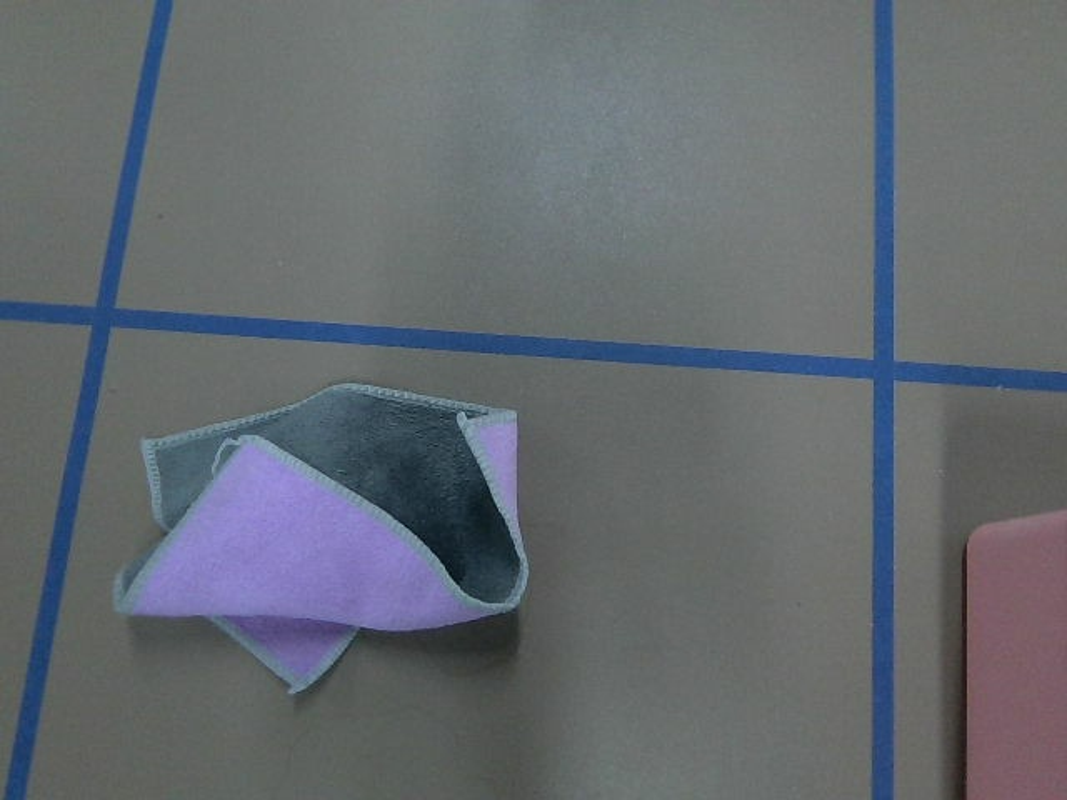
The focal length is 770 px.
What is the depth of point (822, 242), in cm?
40.1
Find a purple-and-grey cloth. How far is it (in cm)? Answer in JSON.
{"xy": [330, 515], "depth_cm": 33.7}
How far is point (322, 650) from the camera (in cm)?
36.5
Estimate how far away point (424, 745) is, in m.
0.36
